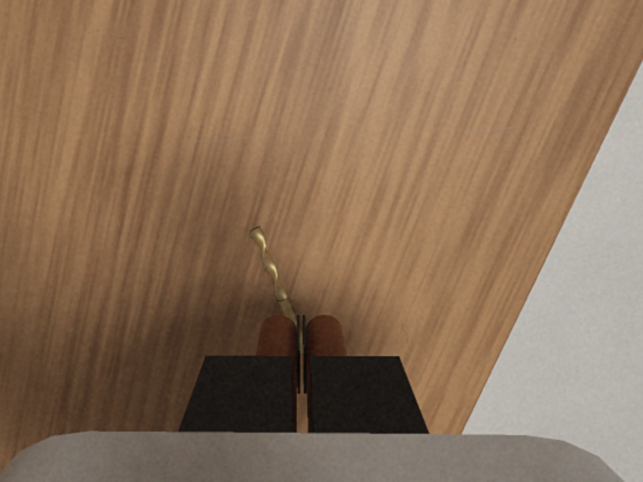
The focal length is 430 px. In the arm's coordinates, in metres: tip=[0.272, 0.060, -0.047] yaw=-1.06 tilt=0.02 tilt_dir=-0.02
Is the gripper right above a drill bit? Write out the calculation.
Drill bit: at (273, 274)
Where the gripper would land: (299, 274)
Gap right in the image: about -0.011 m
Gap up in the image: about 0.003 m
Image right, in the arm's axes = (cos(yaw), sin(yaw)) = (cos(-1.06), sin(-1.06)) = (0.489, -0.872)
Image up, in the arm's axes = (-sin(yaw), cos(yaw)) = (0.872, 0.489)
Move = gap right * image right + gap up * image up = -0.011 * (0.489, -0.872) + 0.003 * (0.872, 0.489) = (-0.003, 0.011) m
New position = tip + move = (0.272, 0.060) + (-0.003, 0.011) = (0.269, 0.071) m
Distance to move = sqrt((-0.003)^2 + 0.011^2) = 0.011 m
Lined up (within 0.02 m)? 0.011 < 0.02, so yes
